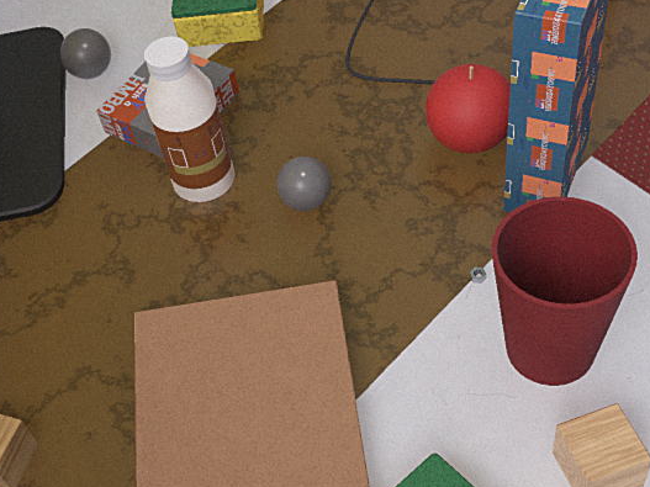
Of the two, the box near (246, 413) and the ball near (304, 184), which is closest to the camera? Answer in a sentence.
The box is in front.
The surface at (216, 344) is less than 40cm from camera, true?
No
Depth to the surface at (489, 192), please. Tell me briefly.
73.2cm or so.
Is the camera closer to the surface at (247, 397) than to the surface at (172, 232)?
Yes
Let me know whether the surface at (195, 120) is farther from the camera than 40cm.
Yes
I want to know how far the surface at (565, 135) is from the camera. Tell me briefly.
Depth: 63.8cm.
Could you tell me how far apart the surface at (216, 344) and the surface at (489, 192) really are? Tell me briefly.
Looks like 23.1cm.
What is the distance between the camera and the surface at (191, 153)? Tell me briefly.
Around 71.4cm.
